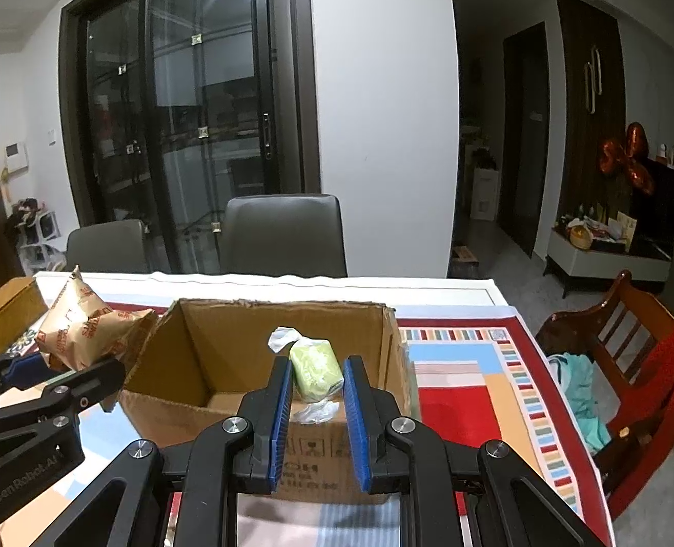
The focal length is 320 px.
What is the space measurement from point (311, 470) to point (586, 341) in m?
0.741

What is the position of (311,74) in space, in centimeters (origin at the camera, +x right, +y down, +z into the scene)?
(-9.2, -82.8, 112.2)

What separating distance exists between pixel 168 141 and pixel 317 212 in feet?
3.575

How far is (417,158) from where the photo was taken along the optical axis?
49.29 inches

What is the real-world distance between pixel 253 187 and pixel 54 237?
60.77 inches

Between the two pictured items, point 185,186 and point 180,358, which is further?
point 185,186

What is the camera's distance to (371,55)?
3.473 ft

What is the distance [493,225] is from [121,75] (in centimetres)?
364.3

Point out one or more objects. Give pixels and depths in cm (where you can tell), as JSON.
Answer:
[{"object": "wooden chair", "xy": [631, 353]}, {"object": "small green wrapped snack", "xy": [313, 371], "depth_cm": 11.9}]

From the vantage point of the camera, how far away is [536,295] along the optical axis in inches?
75.65

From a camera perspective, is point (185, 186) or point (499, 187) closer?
point (185, 186)

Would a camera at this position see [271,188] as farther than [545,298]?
No

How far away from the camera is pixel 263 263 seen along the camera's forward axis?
942 millimetres

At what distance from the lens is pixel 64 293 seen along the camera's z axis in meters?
0.129

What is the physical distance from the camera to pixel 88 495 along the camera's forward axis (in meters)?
0.038

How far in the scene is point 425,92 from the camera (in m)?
1.114

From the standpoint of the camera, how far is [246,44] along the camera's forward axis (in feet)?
3.751

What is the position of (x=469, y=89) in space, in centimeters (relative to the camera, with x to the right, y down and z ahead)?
(162.0, -220.3, 310.3)
